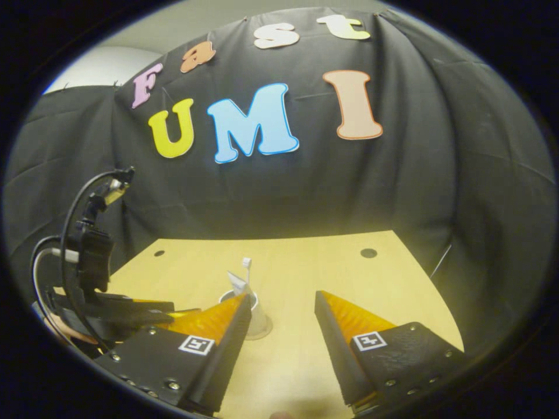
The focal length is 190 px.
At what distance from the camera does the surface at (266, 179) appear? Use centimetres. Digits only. 67.7
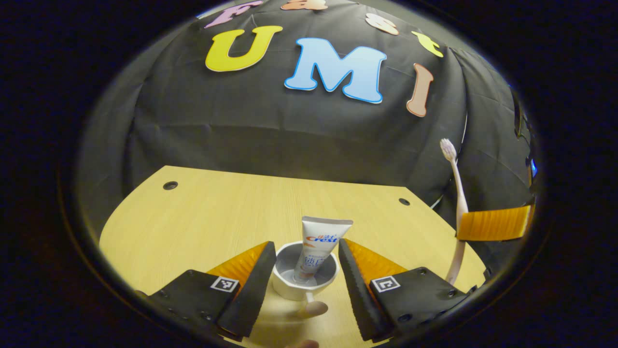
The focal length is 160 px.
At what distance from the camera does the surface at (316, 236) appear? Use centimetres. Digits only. 13.0
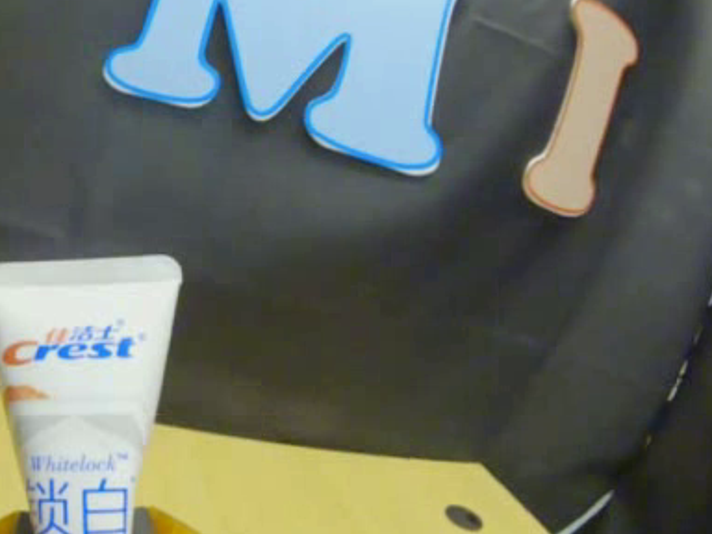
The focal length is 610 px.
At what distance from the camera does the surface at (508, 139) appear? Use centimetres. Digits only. 76.1
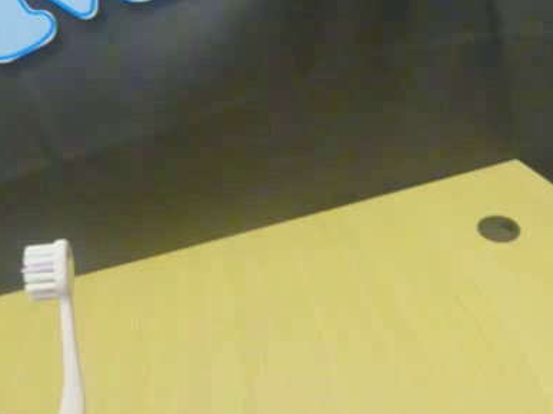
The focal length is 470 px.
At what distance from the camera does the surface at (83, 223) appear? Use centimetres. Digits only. 63.4
